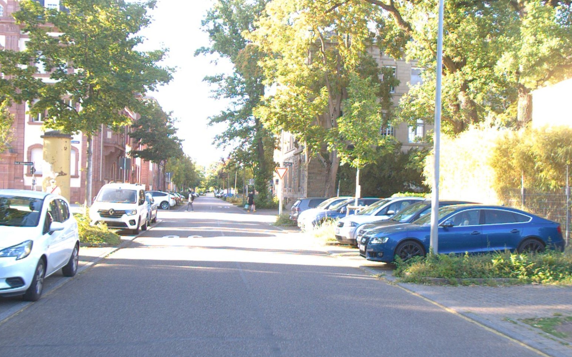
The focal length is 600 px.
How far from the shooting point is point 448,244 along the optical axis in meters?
13.4

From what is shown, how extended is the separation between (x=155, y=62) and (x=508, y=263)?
13.4 metres

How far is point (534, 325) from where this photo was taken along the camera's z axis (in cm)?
752

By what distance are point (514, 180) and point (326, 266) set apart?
1022cm

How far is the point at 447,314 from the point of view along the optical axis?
835 cm

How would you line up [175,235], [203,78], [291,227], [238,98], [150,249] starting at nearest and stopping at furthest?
[150,249] < [175,235] < [291,227] < [238,98] < [203,78]

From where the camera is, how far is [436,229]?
39.9 feet

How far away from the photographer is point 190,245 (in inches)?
717

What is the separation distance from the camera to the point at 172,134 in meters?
58.6

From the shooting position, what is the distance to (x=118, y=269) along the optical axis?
40.1 feet

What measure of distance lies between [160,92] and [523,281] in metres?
11.9

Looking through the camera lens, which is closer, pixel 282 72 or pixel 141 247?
pixel 141 247

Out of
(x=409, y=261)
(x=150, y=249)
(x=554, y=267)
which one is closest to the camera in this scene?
(x=554, y=267)

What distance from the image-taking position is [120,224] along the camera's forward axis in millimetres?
21641

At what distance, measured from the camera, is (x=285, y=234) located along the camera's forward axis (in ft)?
82.2

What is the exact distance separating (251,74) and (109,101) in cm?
3421

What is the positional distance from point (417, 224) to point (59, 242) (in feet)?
25.8

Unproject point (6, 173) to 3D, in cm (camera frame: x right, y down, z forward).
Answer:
(-2410, -38, 5148)

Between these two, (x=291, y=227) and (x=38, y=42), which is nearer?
(x=38, y=42)

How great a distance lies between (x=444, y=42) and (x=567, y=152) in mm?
6996

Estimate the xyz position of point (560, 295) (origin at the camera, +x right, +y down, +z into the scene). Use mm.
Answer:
(4454, 1804, 9852)

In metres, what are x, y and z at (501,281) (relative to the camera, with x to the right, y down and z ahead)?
(3.97, 1.80, 11.19)

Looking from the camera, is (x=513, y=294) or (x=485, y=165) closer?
(x=513, y=294)
